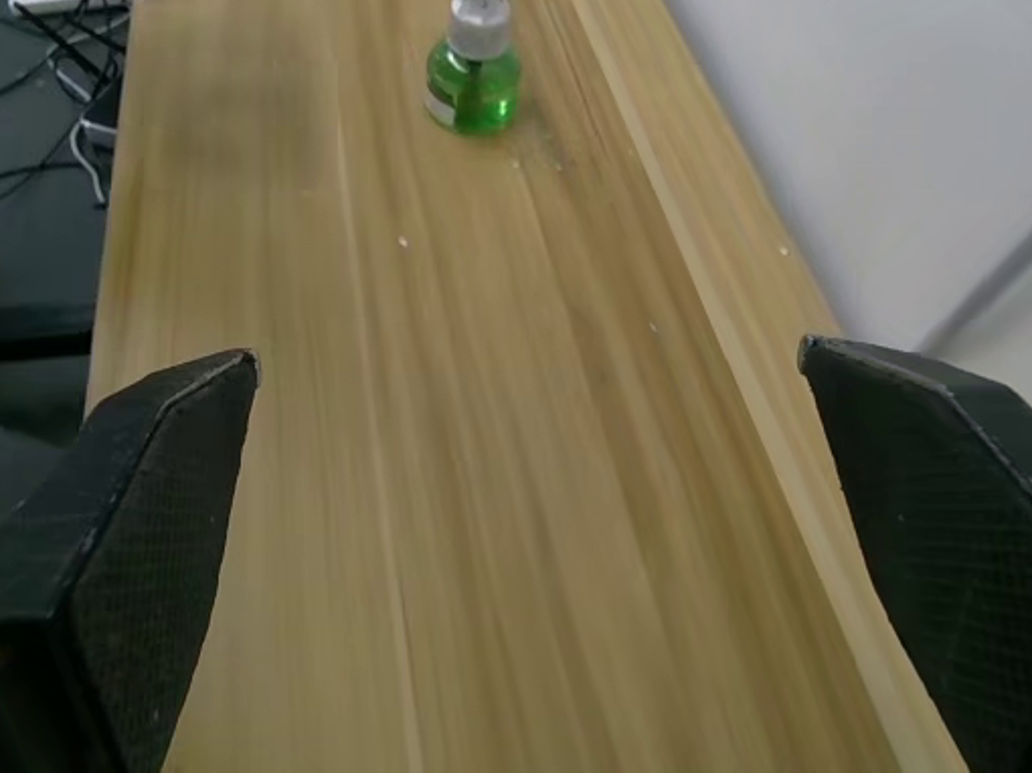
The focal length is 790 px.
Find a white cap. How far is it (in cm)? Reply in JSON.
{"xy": [478, 35], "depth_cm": 36.3}
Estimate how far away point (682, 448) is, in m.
0.306
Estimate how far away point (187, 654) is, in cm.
7.7
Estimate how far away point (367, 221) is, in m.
0.356
